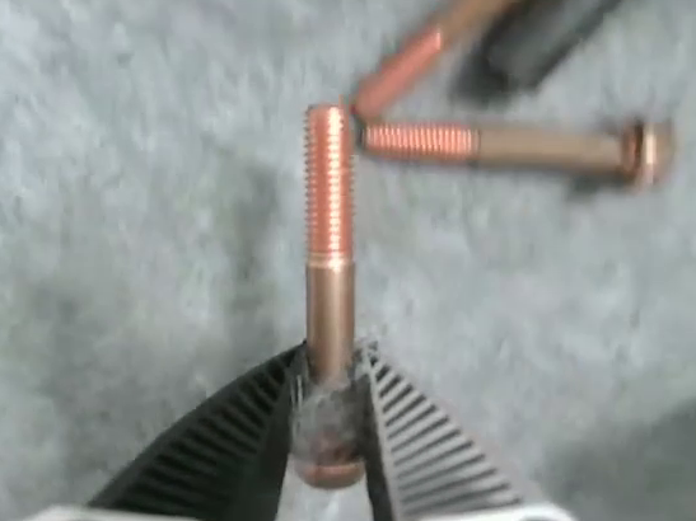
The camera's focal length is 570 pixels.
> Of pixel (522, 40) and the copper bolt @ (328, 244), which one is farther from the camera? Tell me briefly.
Between the copper bolt @ (328, 244) and pixel (522, 40), the object deeper in the scene is pixel (522, 40).
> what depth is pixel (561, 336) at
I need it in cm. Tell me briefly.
The camera is separated from pixel (561, 336) by 17.5 cm.
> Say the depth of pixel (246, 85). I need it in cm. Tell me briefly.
Along the camera's viewing axis, pixel (246, 85) is 15.7 cm out.
